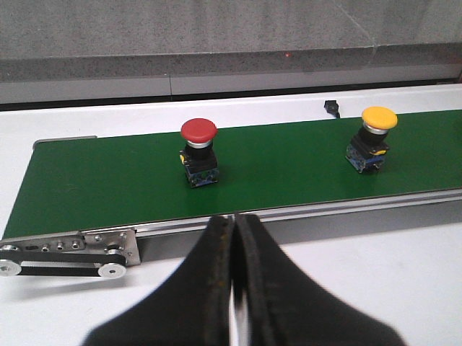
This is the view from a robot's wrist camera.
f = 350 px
Please work out how wide the red button at 198,130 is.
Answer:
approx. 3.8 centimetres
What is the distance between the camera and the yellow button at 382,118?
Answer:
approx. 38.9 centimetres
